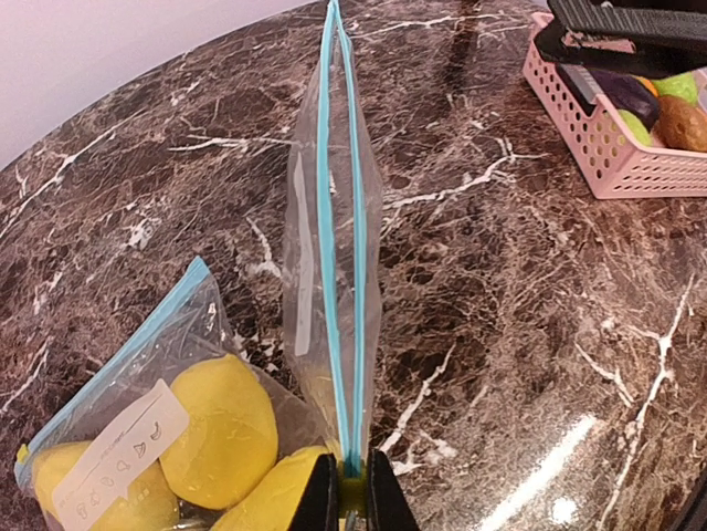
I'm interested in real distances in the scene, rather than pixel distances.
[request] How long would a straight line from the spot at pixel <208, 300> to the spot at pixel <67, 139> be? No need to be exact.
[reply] Approx. 29 cm
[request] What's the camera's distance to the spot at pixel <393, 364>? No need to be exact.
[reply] Approx. 24 cm
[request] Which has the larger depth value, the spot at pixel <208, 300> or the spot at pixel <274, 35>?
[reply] The spot at pixel <274, 35>
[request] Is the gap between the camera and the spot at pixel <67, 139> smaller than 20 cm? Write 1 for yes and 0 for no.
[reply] 0
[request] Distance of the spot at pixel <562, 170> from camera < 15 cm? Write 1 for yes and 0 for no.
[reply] 0
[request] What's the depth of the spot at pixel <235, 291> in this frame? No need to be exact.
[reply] Approx. 26 cm
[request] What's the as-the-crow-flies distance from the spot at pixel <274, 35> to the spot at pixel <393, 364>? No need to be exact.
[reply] Approx. 41 cm
